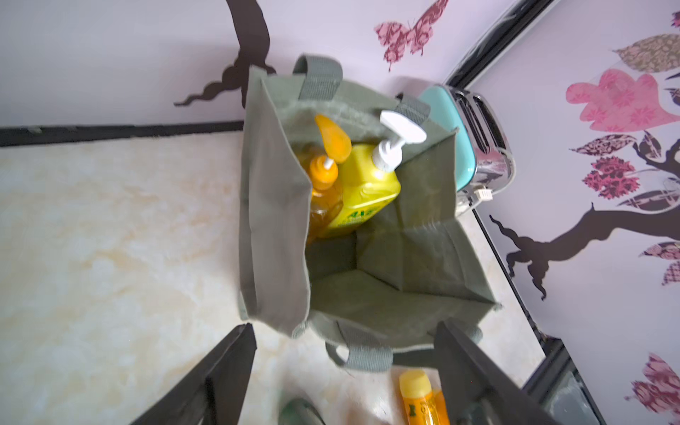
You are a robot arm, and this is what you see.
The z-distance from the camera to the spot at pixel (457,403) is 8.1 cm.
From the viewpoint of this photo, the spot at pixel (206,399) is 6.5 cm away.
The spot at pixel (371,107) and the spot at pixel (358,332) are 21.4 cm apart.
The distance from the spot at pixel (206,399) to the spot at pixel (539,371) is 82.1 cm.
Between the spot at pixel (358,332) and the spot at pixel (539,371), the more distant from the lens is the spot at pixel (539,371).
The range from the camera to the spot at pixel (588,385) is 63.2 cm.
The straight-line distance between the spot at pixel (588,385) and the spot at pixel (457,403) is 91.6 cm.
